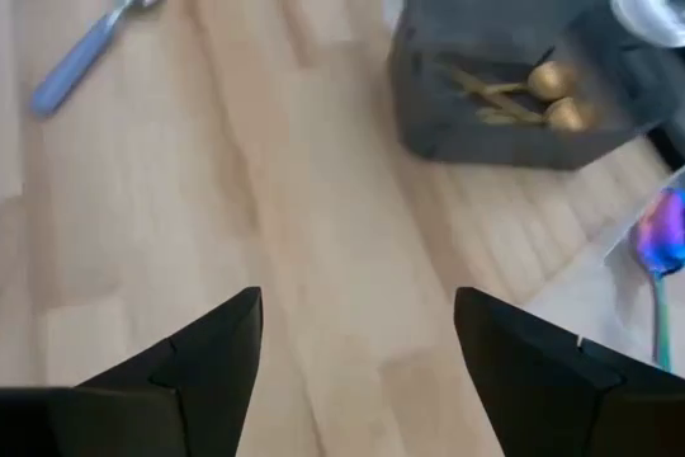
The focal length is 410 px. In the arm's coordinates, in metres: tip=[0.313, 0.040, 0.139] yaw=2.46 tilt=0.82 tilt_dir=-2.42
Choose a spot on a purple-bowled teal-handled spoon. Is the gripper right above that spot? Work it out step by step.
Purple-bowled teal-handled spoon: at (664, 239)
Where the gripper would land: (298, 371)
Offset right in the picture ≈ 0.267 m
Offset up in the picture ≈ 0.093 m
Picture right, in the arm's axes = (cos(yaw), sin(yaw)) = (cos(2.46), sin(2.46)) = (-0.777, 0.630)
Picture up, in the arm's axes = (-sin(yaw), cos(yaw)) = (-0.630, -0.777)
Move = offset right × picture right + offset up × picture up = 0.267 × (-0.777, 0.630) + 0.093 × (-0.630, -0.777) = (-0.266, 0.096) m
Goal = tip + move = (0.313, 0.040) + (-0.266, 0.096) = (0.047, 0.136) m
Length of the move = √((-0.266)² + 0.096²) = 0.283 m
Lined up (within 0.02 m)? 0.283 ≥ 0.02, so no
